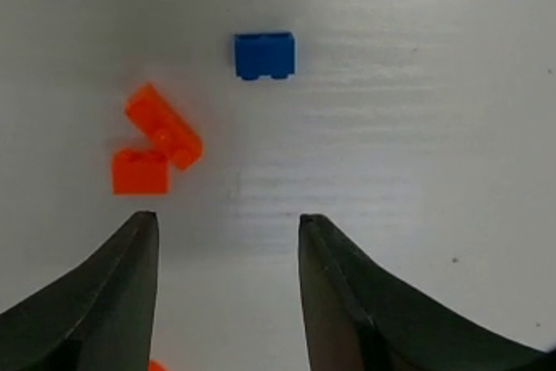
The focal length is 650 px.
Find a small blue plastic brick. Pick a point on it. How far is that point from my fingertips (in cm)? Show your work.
Where the fingertips would meet: at (226, 225), depth ≈ 14.9 cm
Small blue plastic brick: at (261, 53), depth ≈ 17.0 cm
Ahead = object depth - fingertip depth = 17.0 - 14.9 = 2.1 cm
Right of the fingertips ≈ 0.9 cm
Down from the fingertips ≈ -4.2 cm
Straight-line distance = √(ahead² + right² + down²) = √(2.1² + 0.9² + (-4.2)²) = 4.8 cm
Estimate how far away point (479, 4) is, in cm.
17.2
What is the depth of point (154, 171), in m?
0.18
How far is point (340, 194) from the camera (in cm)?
19.3
